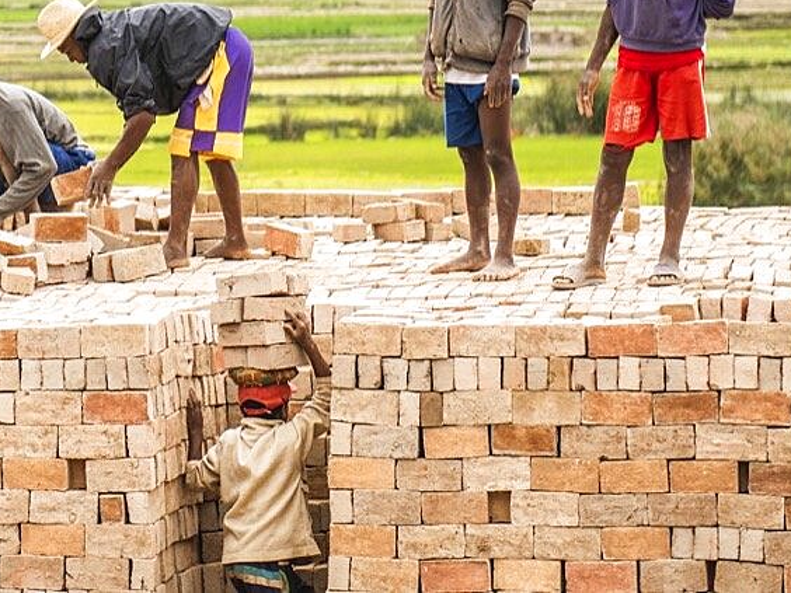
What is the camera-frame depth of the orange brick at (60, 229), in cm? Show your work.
Opposite edges: (32, 227), (88, 227)
Actual span across the view ≈ 26.5 cm
Span in pixels = 88 − 32 = 56 px
Focal length ≈ 2510 px
Depth = focal length × actual span ÷ span in pixels = 2510 × 26.5 ÷ 56 = 1187.8 cm
